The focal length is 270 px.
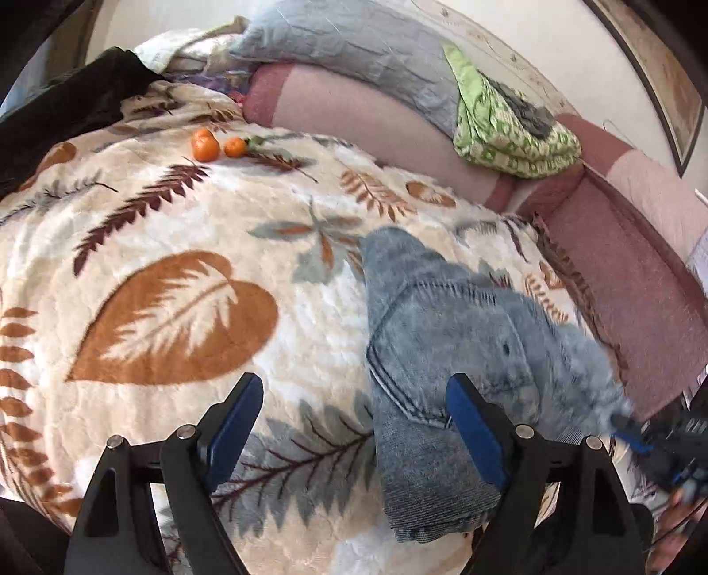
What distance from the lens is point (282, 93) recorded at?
46.6 cm

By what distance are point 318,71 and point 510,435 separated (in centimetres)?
71.1

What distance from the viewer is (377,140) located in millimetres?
560

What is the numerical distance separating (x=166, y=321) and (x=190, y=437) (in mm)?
111

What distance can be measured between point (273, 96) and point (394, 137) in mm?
305

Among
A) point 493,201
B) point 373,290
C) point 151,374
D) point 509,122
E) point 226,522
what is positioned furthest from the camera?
point 493,201

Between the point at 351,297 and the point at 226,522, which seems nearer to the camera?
the point at 226,522

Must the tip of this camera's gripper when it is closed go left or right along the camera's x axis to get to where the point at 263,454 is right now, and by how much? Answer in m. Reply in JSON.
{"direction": "left", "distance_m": 0.047}

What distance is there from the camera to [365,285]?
0.814ft

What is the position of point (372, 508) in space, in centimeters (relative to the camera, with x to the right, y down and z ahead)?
(1.1, 11.8, 12.4)

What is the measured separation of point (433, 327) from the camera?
0.181m

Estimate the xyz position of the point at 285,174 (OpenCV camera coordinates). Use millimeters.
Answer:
(-92, -178, 336)

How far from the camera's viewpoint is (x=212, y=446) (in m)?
0.062

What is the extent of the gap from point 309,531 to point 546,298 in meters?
0.536

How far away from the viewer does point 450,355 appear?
16.8 cm

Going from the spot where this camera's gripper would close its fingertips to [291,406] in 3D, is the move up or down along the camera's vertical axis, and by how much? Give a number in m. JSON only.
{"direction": "down", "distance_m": 0.025}

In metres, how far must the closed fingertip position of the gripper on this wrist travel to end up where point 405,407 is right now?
0.042

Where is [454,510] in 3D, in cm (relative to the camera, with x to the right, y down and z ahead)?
(5.2, 10.6, 10.2)

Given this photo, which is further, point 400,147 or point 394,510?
point 400,147

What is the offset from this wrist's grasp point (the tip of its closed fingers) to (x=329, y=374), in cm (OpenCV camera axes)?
(-1.5, 1.1, 4.1)

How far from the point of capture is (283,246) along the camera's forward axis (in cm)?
23.9

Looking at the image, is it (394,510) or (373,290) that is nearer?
(394,510)

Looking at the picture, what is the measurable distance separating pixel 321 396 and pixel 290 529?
8.4 centimetres

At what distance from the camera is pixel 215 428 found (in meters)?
0.069

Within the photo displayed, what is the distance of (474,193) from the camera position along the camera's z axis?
2.184 ft

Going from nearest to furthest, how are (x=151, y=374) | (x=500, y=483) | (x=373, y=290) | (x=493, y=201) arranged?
(x=500, y=483) → (x=151, y=374) → (x=373, y=290) → (x=493, y=201)

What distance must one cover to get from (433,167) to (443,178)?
0.042m
